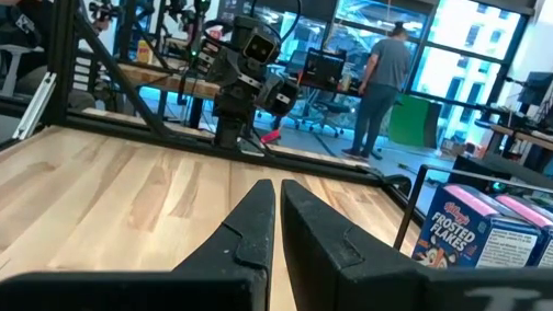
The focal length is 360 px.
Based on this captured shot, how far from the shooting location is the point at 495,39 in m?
4.915

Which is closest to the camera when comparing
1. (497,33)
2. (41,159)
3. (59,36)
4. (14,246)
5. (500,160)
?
(14,246)

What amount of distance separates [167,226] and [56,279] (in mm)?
453

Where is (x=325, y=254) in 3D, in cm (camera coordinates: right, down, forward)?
(0.9, 1.8, 6.6)

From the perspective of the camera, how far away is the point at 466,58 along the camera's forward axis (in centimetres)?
497.2

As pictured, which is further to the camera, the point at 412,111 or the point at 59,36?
the point at 412,111

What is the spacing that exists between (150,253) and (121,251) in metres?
0.032

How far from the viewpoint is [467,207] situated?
305mm

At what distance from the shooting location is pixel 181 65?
199.9 centimetres

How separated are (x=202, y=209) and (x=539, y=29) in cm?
564.8

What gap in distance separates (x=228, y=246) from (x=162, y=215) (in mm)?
449

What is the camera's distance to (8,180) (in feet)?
1.514

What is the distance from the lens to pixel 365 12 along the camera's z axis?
4729mm

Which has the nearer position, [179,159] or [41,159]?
[41,159]

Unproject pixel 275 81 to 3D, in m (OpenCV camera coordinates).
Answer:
(-0.002, -0.122, 0.589)

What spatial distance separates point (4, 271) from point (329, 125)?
14.653 ft

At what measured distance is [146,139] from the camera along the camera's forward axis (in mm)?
743

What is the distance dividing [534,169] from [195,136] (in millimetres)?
3830

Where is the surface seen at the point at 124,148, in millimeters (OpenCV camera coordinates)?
(-296, -14, 678)

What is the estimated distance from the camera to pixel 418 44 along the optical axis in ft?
16.023

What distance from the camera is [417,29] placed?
4.832m

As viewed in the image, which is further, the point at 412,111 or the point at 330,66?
the point at 412,111

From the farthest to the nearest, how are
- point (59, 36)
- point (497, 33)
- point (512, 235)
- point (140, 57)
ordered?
point (497, 33), point (140, 57), point (59, 36), point (512, 235)
